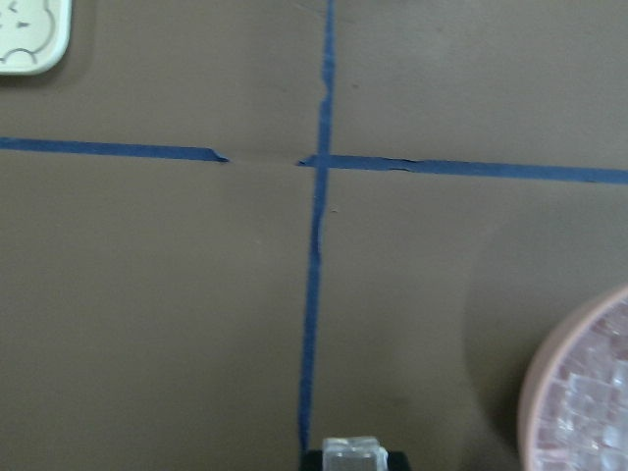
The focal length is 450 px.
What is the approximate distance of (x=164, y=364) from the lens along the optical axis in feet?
1.162

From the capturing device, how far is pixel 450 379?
32.7 cm

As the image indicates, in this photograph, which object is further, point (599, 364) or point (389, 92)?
point (389, 92)

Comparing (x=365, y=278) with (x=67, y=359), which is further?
(x=67, y=359)

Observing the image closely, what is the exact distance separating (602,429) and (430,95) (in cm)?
24.1

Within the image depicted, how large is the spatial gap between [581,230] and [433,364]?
0.142 m

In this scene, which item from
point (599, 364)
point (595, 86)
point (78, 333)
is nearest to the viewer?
point (599, 364)

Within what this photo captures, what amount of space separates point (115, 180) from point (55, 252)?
78 millimetres

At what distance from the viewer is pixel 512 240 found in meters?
0.325

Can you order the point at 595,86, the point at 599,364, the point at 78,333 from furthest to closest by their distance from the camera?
1. the point at 78,333
2. the point at 595,86
3. the point at 599,364

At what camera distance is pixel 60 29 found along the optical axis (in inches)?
14.54

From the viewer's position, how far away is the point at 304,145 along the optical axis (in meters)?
0.346

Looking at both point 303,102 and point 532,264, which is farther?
point 303,102

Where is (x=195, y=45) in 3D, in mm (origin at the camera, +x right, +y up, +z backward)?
(-95, 149, -359)

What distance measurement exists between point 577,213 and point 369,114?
164 millimetres

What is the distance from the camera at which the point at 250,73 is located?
35.3 cm

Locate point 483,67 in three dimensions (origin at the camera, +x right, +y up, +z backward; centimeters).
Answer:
(12.3, 12.2, -33.2)

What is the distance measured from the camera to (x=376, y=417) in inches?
13.10

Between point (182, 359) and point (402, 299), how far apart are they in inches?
6.93

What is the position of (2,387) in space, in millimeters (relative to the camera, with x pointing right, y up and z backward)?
(-257, -126, -371)

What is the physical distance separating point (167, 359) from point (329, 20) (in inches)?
11.44

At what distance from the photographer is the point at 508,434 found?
0.321 m

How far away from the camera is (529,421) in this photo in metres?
0.228
